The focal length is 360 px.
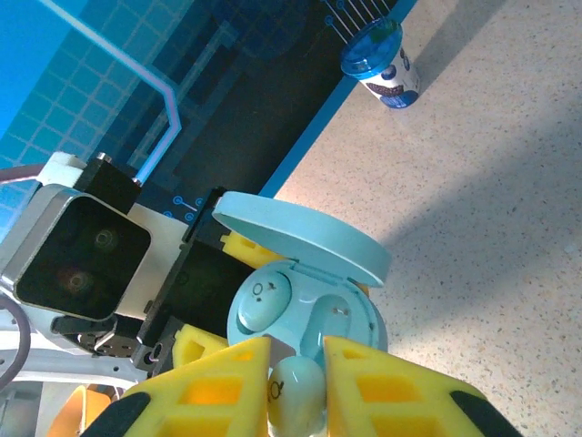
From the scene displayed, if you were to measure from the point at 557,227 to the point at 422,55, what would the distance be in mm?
373

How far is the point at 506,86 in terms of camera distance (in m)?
0.44

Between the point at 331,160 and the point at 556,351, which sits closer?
the point at 556,351

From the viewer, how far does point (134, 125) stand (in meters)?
0.60

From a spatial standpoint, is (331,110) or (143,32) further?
(331,110)

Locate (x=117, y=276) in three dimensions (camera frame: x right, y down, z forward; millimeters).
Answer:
(-69, 21, 140)

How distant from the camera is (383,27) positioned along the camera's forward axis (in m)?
0.50

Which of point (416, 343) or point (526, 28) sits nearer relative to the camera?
point (416, 343)

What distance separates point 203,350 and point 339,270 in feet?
0.22

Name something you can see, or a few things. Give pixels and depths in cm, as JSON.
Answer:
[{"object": "small pale blue plastic earbud", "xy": [296, 401], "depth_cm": 7.7}]

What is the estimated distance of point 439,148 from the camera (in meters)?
0.47

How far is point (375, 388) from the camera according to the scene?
7.1 cm

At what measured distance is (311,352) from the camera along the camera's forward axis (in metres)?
0.11

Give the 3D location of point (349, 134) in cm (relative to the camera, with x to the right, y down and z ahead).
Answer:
(9.9, -15.2, 61.7)

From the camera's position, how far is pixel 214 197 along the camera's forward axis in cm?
18.5

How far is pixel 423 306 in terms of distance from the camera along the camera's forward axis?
0.39m

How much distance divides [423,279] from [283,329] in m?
0.33

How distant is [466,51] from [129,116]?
1.758 ft
